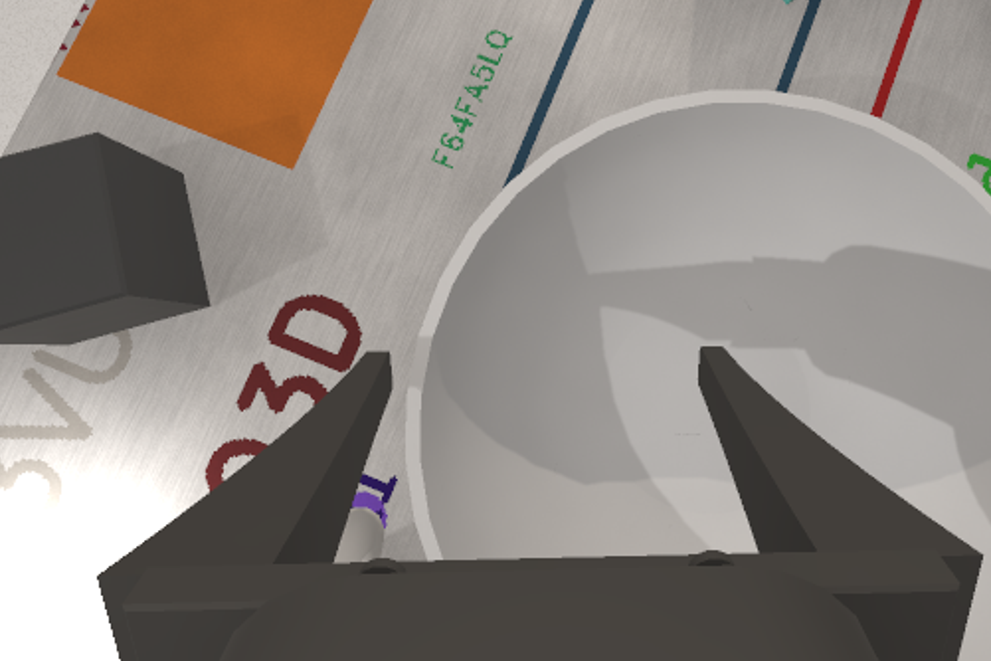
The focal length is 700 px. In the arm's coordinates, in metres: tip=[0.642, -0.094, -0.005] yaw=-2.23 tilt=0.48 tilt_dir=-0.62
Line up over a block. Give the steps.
Block: pixel (64, 244)
Going straight down, the gripper lands at: (548, 362)
Error right in the image ≈ -0.110 m
Error up in the image ≈ 0.029 m
Image right, in the arm's axes = (cos(yaw), sin(yaw)) = (cos(-2.23), sin(-2.23)) = (-0.612, -0.790)
Image up, in the arm's axes = (-sin(yaw), cos(yaw)) = (0.790, -0.612)
Move = error right · image right + error up · image up = -0.110 · (-0.612, -0.790) + 0.029 · (0.790, -0.612) = (0.090, 0.069) m
Goal = tip + move = (0.642, -0.094) + (0.090, 0.069) = (0.732, -0.025) m
Distance to move = √(0.090² + 0.069²) = 0.113 m
Lined up before moving (within 0.02 m)? 0.113 ≥ 0.02, so no
